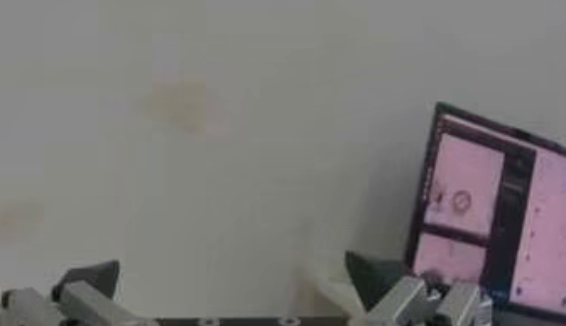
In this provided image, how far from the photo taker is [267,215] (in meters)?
0.756

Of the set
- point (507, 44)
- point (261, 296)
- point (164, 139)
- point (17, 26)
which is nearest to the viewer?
point (17, 26)

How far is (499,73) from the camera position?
88.7cm

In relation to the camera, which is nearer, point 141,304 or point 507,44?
point 141,304

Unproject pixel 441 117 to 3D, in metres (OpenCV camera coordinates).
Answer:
(0.198, -0.058, 0.734)

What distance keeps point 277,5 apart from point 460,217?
36.1 cm

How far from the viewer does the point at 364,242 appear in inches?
32.26

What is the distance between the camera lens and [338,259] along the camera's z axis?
0.806 m

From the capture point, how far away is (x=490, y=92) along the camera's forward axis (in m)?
0.883

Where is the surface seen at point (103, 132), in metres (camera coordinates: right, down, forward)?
(-0.219, -0.037, 0.656)

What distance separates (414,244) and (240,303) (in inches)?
9.36

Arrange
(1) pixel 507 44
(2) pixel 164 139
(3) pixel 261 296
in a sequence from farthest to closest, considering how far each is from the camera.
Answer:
1. (1) pixel 507 44
2. (3) pixel 261 296
3. (2) pixel 164 139

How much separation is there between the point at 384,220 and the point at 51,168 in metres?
0.467

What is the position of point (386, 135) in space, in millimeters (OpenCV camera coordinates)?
(143, -39, 817)

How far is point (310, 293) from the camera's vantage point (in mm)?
786

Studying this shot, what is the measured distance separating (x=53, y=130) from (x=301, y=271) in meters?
0.382

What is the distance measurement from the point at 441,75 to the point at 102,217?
0.524 m

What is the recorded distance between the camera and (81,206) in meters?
0.654

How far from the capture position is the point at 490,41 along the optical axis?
874mm

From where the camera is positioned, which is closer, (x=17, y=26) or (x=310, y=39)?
(x=17, y=26)

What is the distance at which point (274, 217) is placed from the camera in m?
0.760

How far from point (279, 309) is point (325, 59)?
34.8cm

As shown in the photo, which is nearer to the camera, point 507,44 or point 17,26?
point 17,26
